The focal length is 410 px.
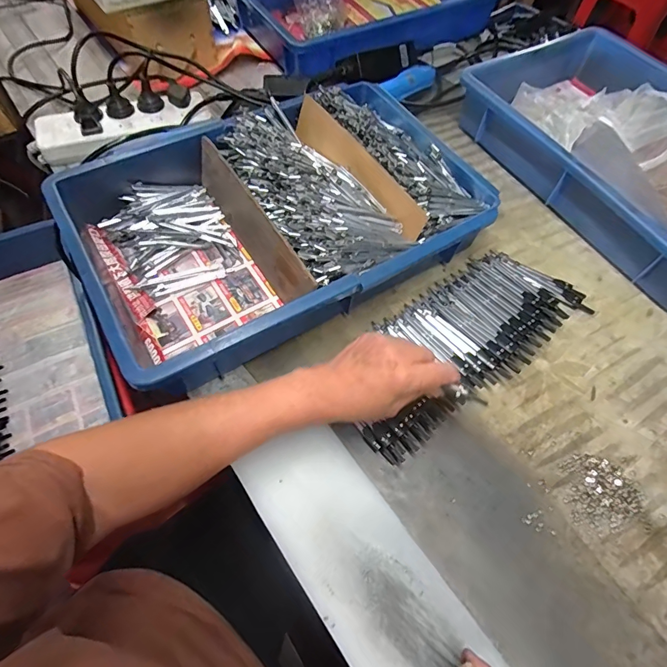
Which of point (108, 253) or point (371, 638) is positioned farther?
point (108, 253)

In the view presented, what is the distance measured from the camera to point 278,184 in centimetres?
45.0

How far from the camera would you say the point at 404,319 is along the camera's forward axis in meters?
0.45

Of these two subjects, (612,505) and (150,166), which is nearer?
(612,505)

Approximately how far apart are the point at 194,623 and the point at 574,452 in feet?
1.26

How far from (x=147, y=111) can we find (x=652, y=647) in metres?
0.79

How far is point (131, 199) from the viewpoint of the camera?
1.569ft

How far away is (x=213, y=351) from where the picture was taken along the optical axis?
0.34 m

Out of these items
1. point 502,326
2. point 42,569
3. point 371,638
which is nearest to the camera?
point 42,569

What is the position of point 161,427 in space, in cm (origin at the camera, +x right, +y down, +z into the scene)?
(-12.6, 6.8, 29.5)

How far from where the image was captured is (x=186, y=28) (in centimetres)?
60.8

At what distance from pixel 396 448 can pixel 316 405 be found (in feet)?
0.33

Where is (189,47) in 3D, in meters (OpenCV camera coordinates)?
(-0.225, -0.447, 0.634)

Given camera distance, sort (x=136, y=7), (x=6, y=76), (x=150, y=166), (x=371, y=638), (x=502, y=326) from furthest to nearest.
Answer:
(x=6, y=76) → (x=136, y=7) → (x=150, y=166) → (x=502, y=326) → (x=371, y=638)

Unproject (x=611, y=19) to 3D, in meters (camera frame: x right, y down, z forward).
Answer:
(0.982, -1.111, 1.431)

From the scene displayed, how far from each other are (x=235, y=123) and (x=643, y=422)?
0.56 m

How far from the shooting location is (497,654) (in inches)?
11.97

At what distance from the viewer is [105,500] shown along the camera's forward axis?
27.1cm

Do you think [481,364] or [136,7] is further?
[136,7]

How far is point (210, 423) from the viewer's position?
30.3cm

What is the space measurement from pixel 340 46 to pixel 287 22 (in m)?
0.21

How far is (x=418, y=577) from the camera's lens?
32.4cm

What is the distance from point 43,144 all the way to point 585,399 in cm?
70.8
